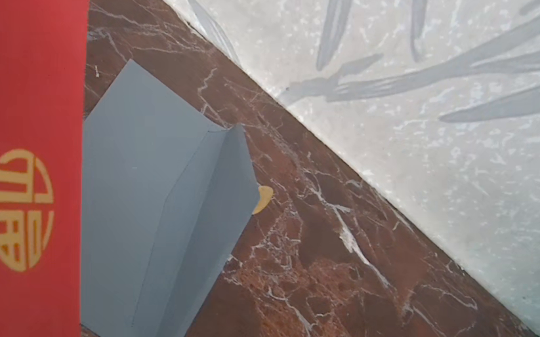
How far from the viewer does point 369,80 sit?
527mm

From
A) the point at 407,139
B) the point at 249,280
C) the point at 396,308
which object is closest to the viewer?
the point at 249,280

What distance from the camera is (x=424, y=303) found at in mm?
491

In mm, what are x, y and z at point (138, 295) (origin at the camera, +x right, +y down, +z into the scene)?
(-85, 76, 273)

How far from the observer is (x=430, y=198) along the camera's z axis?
59.4cm

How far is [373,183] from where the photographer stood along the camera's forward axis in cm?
59.3

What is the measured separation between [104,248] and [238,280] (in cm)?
10.9

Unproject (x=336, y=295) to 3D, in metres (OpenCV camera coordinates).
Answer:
(0.051, 0.101, 0.407)

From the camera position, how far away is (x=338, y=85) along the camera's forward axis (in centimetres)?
53.7

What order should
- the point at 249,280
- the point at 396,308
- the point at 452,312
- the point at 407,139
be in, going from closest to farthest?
the point at 249,280
the point at 396,308
the point at 452,312
the point at 407,139

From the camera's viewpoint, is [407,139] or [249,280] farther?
[407,139]

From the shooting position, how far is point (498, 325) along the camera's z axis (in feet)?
1.86

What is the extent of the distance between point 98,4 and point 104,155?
0.17 meters

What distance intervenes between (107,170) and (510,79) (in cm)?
40.9

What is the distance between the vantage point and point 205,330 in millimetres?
297

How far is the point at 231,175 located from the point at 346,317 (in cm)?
15.2

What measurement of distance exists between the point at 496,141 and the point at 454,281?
14.8cm

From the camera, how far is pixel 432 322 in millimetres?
485

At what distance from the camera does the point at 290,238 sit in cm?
40.5

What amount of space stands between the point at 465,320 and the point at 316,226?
0.660ft

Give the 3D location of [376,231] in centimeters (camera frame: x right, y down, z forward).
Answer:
(10.3, 6.1, 50.5)

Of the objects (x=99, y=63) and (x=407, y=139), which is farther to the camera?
(x=407, y=139)

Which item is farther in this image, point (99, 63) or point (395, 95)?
point (395, 95)
